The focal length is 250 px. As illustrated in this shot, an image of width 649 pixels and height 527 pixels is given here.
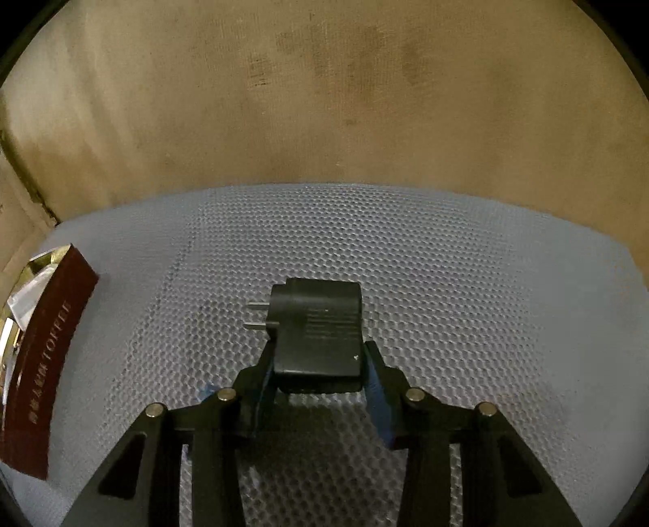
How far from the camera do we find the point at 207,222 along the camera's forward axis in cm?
20.2

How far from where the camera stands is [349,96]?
0.501 ft

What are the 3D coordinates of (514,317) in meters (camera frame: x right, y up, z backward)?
(0.128, -0.030, -0.129)

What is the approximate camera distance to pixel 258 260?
171 millimetres

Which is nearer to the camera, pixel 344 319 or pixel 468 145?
pixel 344 319

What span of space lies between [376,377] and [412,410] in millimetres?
23

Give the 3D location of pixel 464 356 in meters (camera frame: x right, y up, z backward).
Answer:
(0.080, -0.047, -0.119)

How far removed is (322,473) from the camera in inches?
3.46

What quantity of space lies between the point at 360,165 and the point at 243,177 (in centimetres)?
11.4

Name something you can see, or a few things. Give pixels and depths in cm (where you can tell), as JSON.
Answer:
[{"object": "black plug adapter", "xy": [318, 330], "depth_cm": 11.3}, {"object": "grey mesh mat", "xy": [446, 284]}]

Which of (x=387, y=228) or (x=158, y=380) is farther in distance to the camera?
(x=387, y=228)

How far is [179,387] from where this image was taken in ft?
0.374

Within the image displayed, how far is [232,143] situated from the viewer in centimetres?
19.4

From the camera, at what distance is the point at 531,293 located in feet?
0.452

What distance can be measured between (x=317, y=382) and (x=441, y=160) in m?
0.198

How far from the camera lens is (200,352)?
128mm

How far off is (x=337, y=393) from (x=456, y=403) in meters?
0.064

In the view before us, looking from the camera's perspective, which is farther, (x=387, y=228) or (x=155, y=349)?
(x=387, y=228)
